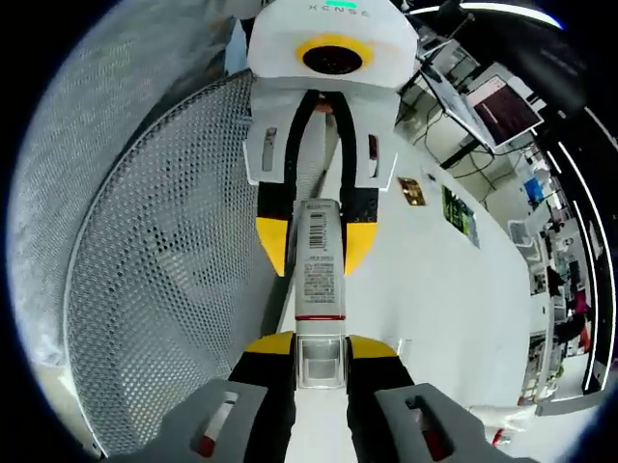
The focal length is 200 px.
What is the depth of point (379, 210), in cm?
30.3
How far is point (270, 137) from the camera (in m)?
0.10
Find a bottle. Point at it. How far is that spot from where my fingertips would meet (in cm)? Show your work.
Where the fingertips would meet: pixel (339, 325), depth ≈ 12.8 cm
Bottle: pixel (321, 275), depth ≈ 11.4 cm
Forward = object depth − fingertip depth = 11.4 − 12.8 = -1.4 cm
Right of the fingertips ≈ -1.2 cm
Down from the fingertips ≈ -3.7 cm
Distance = √(forward² + right² + down²) = √((-1.4)² + (-1.2)² + (-3.7)²) = 4.1 cm
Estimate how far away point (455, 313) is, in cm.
30.8
